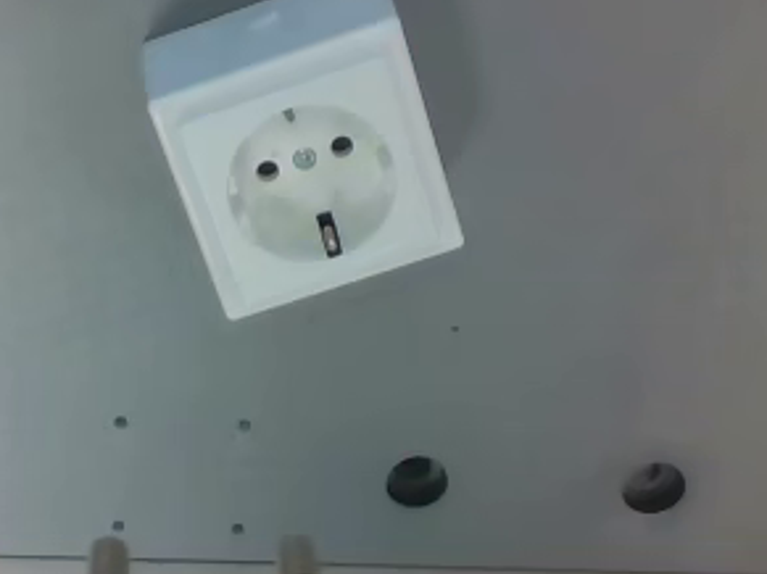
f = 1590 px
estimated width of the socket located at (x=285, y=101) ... 60 millimeters
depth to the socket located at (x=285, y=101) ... 363 millimeters
